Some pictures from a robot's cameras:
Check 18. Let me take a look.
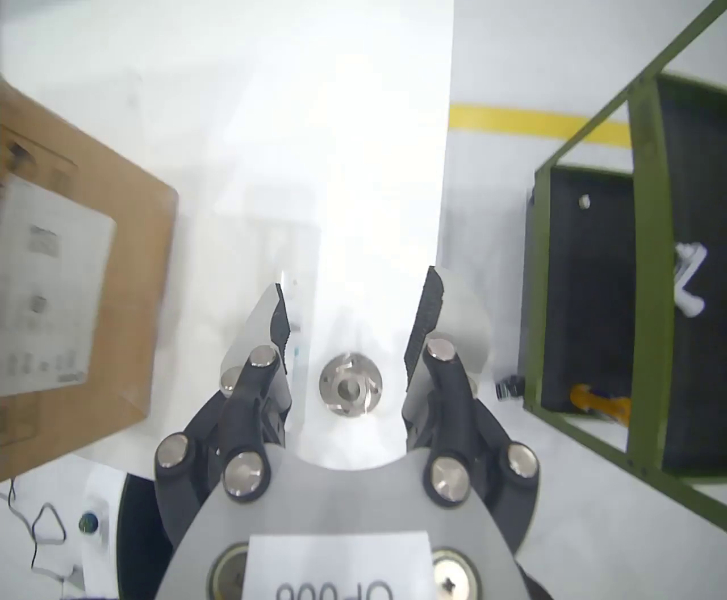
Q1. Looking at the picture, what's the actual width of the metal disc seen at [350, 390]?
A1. 57 mm

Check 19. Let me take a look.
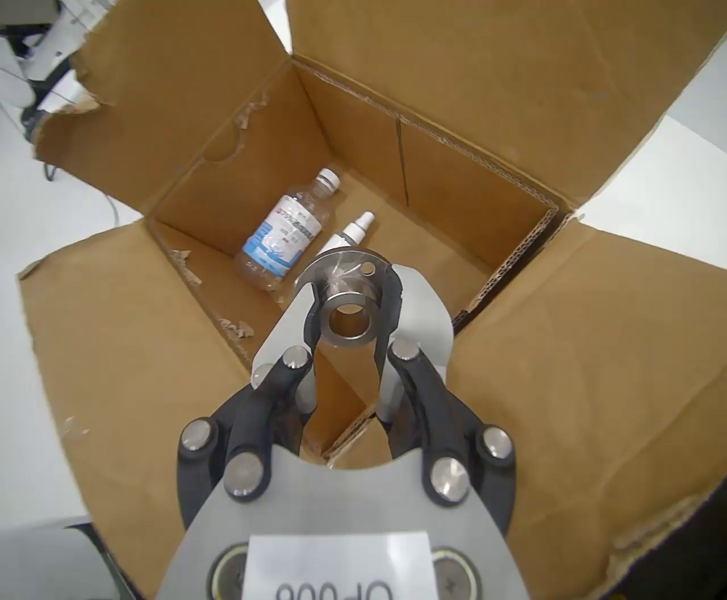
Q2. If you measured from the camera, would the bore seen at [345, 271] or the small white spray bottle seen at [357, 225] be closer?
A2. the bore

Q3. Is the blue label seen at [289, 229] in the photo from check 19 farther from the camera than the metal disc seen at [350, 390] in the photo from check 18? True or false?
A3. true

